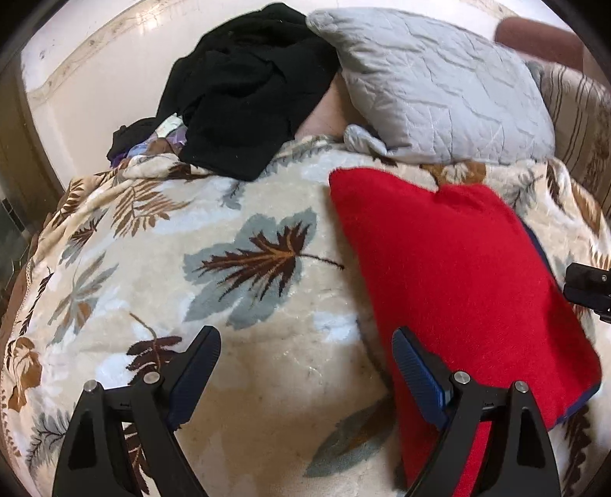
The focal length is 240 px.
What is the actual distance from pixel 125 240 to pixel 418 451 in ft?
1.187

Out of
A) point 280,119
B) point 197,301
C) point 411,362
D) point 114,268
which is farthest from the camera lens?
point 280,119

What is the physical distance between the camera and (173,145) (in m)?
0.385

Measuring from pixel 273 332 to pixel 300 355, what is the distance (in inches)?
1.06

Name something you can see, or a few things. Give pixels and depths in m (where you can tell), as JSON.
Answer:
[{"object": "striped cushion", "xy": [580, 125]}, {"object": "folded red garment", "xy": [457, 276], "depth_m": 0.114}, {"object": "leaf-patterned blanket", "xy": [228, 291], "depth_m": 0.195}, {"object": "grey quilted pillow", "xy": [441, 86], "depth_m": 0.264}]

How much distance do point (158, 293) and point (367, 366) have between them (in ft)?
0.640

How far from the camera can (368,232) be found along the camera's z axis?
0.167m

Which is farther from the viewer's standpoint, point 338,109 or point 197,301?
point 338,109

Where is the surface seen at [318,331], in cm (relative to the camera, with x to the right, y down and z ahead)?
(0.9, 6.0, 16.4)

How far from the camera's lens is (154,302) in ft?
0.614

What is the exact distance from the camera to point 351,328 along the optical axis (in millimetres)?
163

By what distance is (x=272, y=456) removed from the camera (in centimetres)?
10.3

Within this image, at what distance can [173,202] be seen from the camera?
29.9 cm

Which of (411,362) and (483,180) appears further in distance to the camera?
(483,180)

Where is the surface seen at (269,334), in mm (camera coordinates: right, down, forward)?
(-27, 63, 164)

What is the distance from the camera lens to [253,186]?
1.017 ft

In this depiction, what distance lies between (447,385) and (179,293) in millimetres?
214

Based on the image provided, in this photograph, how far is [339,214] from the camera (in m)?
0.231
